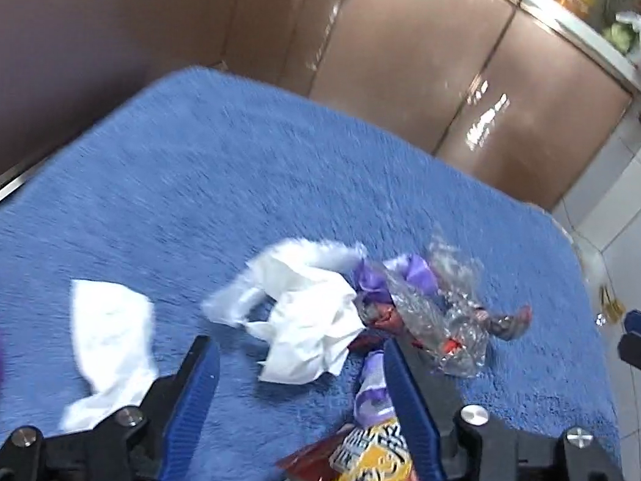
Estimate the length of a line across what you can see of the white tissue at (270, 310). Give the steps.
Actual size ≈ 8.8 cm
Endpoints: (202, 309), (357, 313)
Size in the image = √((357 − 202)² + (313 − 309)²) = 155 px
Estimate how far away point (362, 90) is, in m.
1.099
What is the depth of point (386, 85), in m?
1.061
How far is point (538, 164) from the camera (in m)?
1.005
